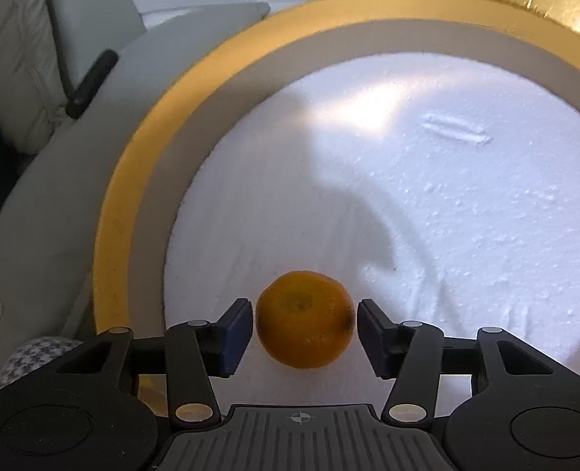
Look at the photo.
fruit (x, y): (304,316)
the surface at (205,128) depth from viewpoint: 26.5 centimetres.
